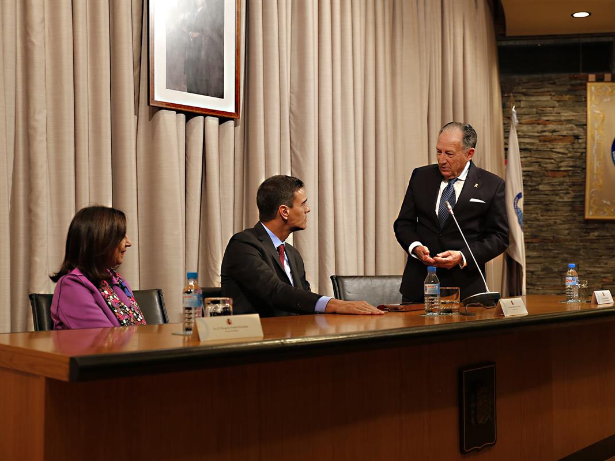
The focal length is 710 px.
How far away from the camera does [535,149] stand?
726cm

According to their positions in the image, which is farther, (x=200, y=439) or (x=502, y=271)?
(x=502, y=271)

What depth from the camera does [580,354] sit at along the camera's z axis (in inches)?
113

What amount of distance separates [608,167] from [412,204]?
4.70 metres

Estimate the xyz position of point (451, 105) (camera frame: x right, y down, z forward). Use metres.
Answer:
(1.06, -0.92, 5.25)

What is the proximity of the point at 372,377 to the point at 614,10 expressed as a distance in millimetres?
5245

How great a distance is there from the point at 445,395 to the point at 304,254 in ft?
6.27

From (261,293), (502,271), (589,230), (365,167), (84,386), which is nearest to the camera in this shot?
(84,386)

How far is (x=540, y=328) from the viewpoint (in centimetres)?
232

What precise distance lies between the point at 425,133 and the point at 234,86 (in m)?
1.77

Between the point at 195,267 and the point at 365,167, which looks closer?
the point at 195,267

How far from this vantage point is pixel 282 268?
8.64ft

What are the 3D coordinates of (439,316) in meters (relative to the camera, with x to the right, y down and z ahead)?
(0.42, 0.28, 2.29)

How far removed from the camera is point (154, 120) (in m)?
3.33

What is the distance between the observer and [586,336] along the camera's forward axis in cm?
290

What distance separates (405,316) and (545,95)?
5.66 meters

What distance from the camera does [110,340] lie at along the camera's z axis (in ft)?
5.07

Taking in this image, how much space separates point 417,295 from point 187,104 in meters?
1.44

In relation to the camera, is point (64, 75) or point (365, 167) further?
point (365, 167)

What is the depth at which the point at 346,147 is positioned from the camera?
4367 millimetres

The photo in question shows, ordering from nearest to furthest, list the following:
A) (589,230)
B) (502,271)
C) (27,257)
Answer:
(27,257) → (502,271) → (589,230)

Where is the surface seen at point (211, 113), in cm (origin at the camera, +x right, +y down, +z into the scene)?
(-48, -58, 357)

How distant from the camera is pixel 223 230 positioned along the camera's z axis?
366 centimetres
